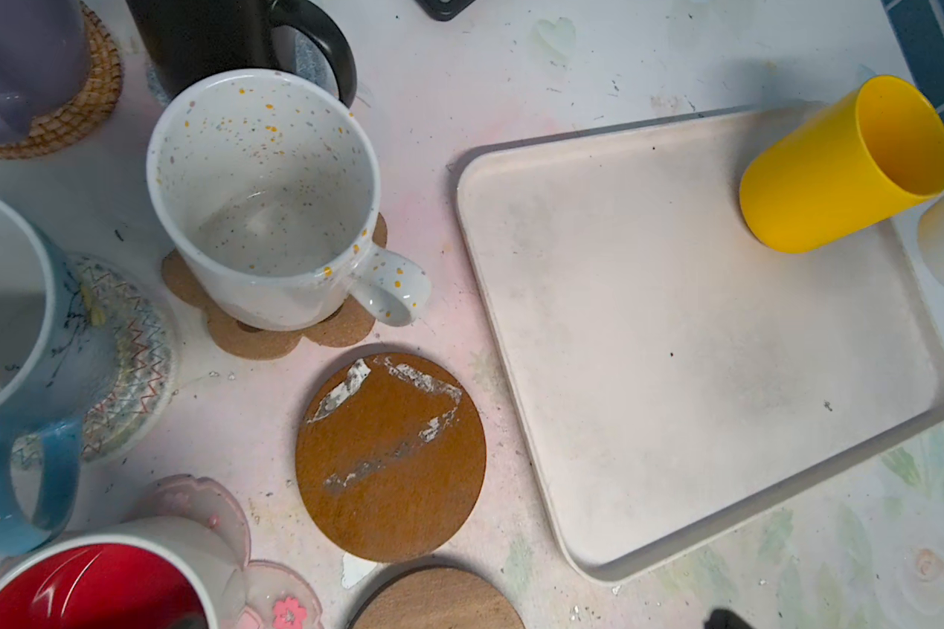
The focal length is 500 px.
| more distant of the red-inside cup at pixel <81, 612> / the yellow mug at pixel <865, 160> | the yellow mug |
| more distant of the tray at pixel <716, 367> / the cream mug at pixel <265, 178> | the tray |
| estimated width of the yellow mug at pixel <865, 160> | 7.7 centimeters |
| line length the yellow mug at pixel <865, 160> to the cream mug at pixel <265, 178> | 36.0 centimeters |
